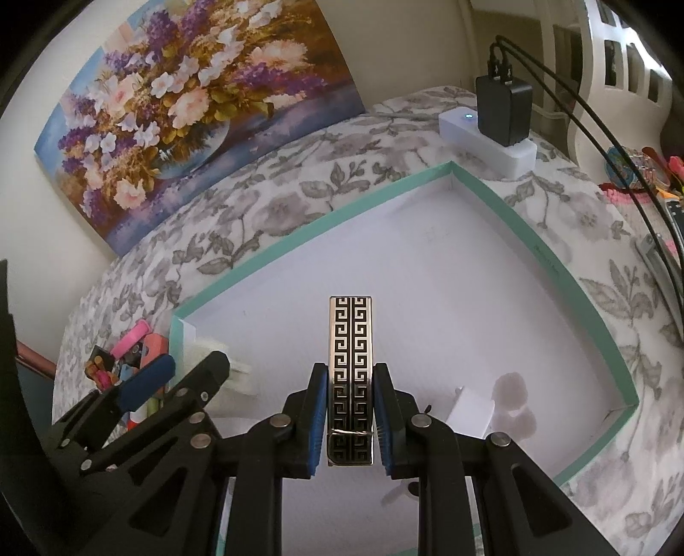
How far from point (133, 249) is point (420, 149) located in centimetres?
55.7

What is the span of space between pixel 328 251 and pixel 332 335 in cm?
11.1

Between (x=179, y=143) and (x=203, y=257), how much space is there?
224 millimetres

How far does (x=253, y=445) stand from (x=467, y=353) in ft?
0.430

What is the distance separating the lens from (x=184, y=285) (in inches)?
10.76

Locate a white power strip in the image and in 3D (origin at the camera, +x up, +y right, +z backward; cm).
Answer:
(483, 141), at (15.7, 13.5, -19.8)

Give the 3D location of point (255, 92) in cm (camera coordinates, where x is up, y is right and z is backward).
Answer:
(30.7, -13.3, -27.9)

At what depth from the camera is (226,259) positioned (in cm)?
26.0

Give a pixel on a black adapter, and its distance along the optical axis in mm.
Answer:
(505, 109), 147 mm

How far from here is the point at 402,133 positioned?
0.275 m

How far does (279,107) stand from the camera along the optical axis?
30.6 cm

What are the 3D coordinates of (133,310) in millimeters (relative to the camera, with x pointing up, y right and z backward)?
(-14, -324, -303)

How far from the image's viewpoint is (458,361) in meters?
0.147

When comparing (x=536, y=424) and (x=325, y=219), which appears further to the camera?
(x=325, y=219)

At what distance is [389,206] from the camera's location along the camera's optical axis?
205 millimetres

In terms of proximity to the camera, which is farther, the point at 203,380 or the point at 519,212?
the point at 519,212

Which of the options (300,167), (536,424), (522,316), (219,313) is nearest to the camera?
(536,424)

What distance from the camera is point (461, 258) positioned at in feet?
0.578

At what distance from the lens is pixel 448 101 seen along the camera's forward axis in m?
0.296
